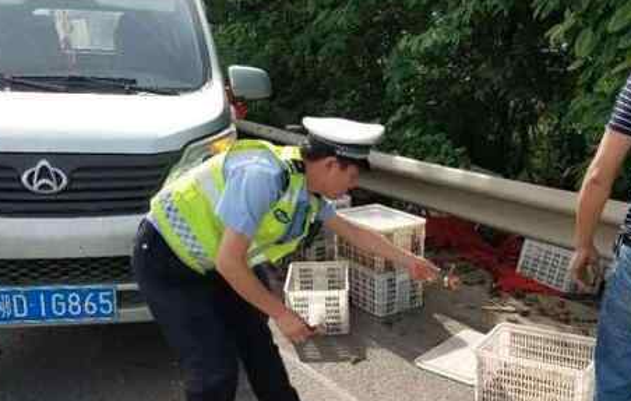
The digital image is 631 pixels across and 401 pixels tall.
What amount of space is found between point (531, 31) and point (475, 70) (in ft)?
1.96

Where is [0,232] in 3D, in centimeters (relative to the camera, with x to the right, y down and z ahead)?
(-134, 14, 340)

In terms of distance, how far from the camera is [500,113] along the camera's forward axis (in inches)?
265

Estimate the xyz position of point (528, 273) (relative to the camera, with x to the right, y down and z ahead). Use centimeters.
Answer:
(143, 49, 517)

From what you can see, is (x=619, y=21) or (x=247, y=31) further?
(x=247, y=31)

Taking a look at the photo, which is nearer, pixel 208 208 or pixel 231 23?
pixel 208 208

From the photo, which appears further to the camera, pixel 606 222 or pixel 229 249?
pixel 606 222

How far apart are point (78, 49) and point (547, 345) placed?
3002 mm

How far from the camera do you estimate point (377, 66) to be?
25.4ft

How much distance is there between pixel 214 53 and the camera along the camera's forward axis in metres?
4.74

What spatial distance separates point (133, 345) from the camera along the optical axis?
14.0 ft

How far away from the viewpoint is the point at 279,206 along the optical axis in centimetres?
268

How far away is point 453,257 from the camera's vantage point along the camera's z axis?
573 centimetres

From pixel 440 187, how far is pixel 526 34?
1.61 m

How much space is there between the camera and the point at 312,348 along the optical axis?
169 inches

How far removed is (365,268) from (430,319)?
1.64 ft

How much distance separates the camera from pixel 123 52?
456cm

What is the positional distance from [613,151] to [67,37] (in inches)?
127

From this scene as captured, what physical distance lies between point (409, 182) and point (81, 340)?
2.52 meters

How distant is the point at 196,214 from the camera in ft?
9.15

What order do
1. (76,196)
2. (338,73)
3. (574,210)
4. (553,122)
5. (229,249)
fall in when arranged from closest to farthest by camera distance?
(229,249), (76,196), (574,210), (553,122), (338,73)

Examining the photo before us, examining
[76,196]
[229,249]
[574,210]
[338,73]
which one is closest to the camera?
[229,249]

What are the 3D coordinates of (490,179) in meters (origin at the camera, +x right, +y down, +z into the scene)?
(1.08, -0.13, 4.78)
